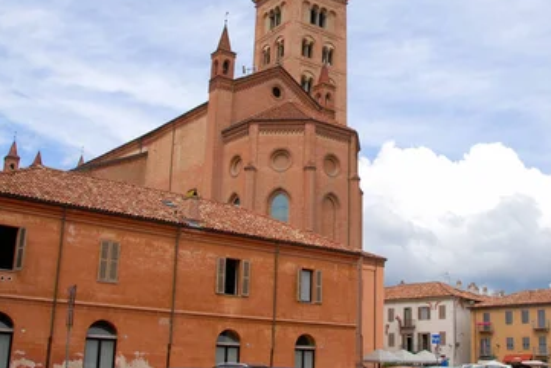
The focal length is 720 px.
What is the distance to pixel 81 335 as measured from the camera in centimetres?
2709

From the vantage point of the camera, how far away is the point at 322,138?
47.3 m

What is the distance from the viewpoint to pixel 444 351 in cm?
6908

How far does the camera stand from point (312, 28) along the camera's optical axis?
234ft

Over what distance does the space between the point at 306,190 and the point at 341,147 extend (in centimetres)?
488

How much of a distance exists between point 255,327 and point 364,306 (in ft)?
60.1

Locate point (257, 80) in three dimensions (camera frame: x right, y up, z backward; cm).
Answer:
(-126, 726, -5057)

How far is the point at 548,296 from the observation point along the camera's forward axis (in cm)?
6612

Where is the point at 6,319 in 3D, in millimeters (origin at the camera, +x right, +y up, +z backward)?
(-9112, -4602, -25798)

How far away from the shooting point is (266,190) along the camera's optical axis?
46.1 metres

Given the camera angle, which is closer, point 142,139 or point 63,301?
point 63,301

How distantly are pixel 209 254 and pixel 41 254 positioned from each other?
6824mm

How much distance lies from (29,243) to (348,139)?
26.5 metres

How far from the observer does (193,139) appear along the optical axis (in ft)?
169

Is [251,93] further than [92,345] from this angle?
Yes

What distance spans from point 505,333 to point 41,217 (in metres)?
52.7

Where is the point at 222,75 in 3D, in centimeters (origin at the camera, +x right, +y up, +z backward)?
(-358, 731, -4897)

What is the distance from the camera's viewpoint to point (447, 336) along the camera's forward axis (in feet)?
228

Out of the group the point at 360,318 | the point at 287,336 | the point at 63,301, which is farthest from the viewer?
the point at 360,318

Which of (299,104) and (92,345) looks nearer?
(92,345)

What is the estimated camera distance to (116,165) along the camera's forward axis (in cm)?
5823

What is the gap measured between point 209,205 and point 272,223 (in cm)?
314

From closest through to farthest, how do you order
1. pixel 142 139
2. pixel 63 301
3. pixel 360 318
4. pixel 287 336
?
pixel 63 301 → pixel 287 336 → pixel 360 318 → pixel 142 139
